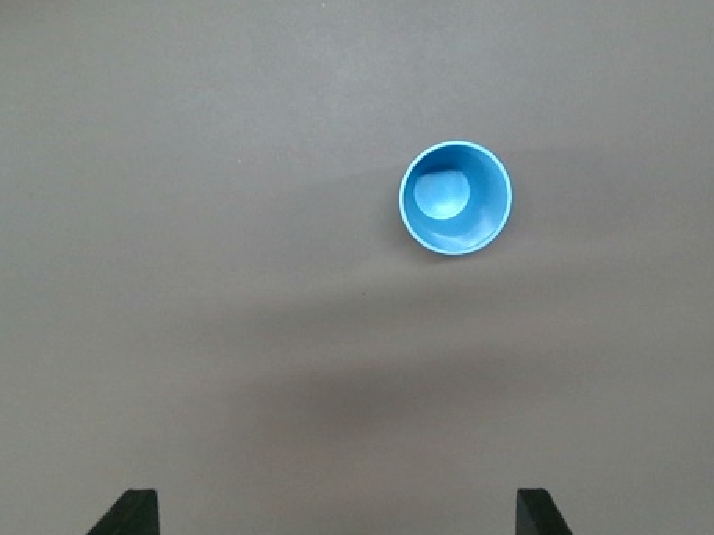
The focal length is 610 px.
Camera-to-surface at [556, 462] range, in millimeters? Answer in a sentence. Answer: The surface at [556, 462] has a depth from the camera of 567 mm.
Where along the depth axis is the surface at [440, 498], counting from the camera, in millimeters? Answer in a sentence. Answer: Relative to the camera, the surface at [440, 498] sits at a depth of 578 mm.
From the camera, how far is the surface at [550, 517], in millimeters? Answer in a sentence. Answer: The range from the camera to the surface at [550, 517] is 130 mm.
